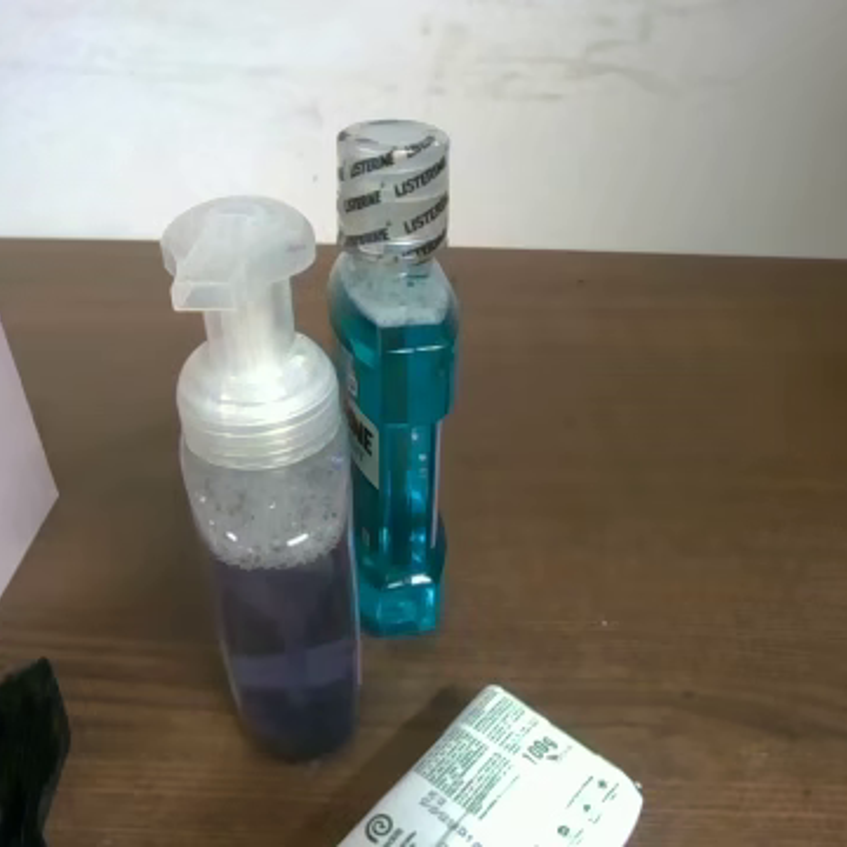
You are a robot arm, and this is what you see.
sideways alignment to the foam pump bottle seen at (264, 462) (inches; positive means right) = -1.6
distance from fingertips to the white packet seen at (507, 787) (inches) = 5.2
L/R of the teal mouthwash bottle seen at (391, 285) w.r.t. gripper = left
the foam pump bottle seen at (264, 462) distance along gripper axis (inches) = 3.6
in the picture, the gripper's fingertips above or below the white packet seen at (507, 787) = above
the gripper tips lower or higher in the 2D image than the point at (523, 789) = higher
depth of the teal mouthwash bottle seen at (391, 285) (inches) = 8.4
